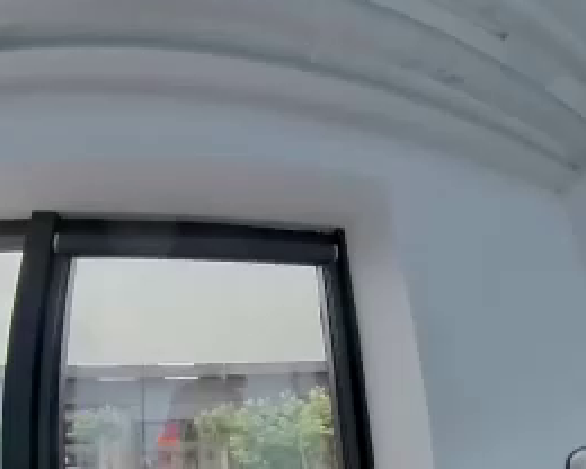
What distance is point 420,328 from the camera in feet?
2.653

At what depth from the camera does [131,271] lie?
101.4 cm

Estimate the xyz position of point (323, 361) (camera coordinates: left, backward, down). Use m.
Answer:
(-0.101, -1.041, 0.407)

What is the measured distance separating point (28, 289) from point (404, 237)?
1064 millimetres

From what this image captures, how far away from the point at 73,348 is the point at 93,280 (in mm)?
219

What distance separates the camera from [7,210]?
0.851m

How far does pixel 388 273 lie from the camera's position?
0.914 meters

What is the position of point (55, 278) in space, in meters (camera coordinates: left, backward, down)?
(0.691, -0.876, 0.093)

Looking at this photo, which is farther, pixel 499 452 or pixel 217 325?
pixel 217 325

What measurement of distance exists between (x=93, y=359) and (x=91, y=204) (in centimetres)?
44.6

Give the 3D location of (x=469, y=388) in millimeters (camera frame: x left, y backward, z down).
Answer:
(-474, -770, 382)

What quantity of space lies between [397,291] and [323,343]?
1.091 feet

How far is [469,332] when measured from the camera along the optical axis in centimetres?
86.0

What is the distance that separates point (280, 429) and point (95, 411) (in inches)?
21.67

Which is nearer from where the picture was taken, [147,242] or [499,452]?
[499,452]

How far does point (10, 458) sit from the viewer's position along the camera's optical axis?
22.33 inches

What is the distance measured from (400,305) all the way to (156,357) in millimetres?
709

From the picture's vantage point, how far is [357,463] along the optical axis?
0.815 meters

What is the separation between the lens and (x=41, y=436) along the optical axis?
0.648m

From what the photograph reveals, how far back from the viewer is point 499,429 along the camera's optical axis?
0.738 meters

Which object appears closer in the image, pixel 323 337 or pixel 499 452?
pixel 499 452
